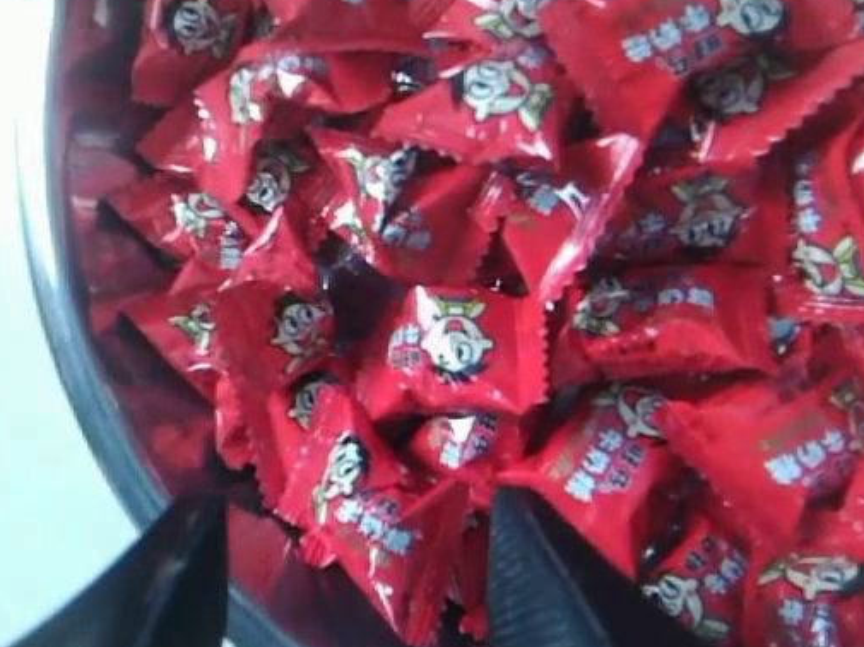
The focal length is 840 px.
To face the steel bowl at pixel (x=77, y=360) head-on, the hand should translate 5.6 centimeters left and 0.6 centimeters up.
Depth-wise, along the approach, the steel bowl at pixel (x=77, y=360) lies in front of the fingers by 5.4 centimeters.
